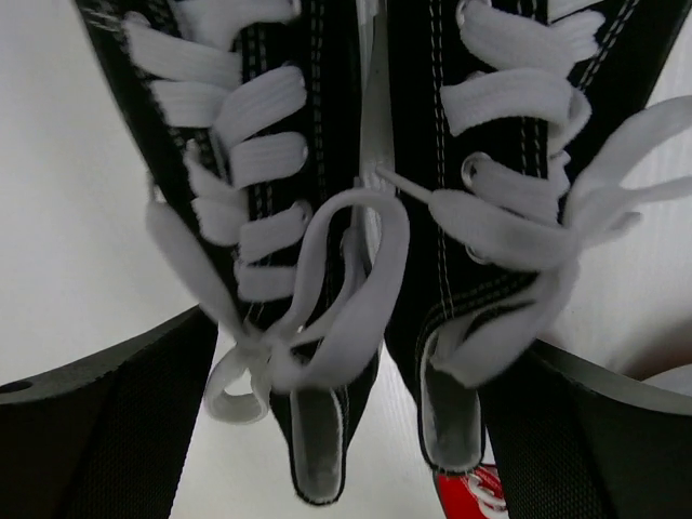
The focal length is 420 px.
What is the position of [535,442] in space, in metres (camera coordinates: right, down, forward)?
(0.041, 0.040, 0.091)

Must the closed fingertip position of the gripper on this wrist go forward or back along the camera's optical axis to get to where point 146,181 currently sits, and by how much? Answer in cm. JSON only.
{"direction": "forward", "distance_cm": 2.6}

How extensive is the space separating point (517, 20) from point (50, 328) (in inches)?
10.23

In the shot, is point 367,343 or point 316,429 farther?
point 316,429

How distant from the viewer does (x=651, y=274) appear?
0.19 metres

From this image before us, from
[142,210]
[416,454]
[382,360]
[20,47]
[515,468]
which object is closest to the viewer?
[515,468]

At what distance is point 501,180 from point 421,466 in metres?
0.26

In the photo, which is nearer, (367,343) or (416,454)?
(367,343)

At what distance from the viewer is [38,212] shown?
0.19 meters

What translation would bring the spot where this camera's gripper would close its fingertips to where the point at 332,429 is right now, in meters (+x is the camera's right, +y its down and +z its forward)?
(-0.003, 0.046, 0.008)

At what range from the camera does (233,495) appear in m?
0.33

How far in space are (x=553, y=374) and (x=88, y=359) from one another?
0.327 ft

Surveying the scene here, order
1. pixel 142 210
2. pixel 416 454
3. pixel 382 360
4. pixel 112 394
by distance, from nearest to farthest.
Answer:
pixel 112 394 → pixel 142 210 → pixel 382 360 → pixel 416 454

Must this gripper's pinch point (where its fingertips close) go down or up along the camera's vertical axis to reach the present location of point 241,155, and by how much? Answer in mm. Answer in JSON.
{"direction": "up", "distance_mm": 42}

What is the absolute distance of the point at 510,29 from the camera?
0.09 metres

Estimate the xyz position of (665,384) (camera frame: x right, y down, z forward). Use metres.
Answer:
(0.149, 0.059, 0.197)

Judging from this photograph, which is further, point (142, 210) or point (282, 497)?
point (282, 497)

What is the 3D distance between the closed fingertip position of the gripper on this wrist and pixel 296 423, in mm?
49

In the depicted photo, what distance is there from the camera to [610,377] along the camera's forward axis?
8.5 cm

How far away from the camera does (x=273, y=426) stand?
27.4cm

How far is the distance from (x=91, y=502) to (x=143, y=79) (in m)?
0.10

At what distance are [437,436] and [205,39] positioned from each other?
14.4 centimetres

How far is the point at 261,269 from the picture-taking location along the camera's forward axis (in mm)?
103

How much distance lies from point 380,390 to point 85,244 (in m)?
0.17

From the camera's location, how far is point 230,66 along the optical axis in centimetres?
9.5

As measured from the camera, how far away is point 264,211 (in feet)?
0.33

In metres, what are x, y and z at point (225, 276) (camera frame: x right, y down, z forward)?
(-0.034, 0.005, 0.117)
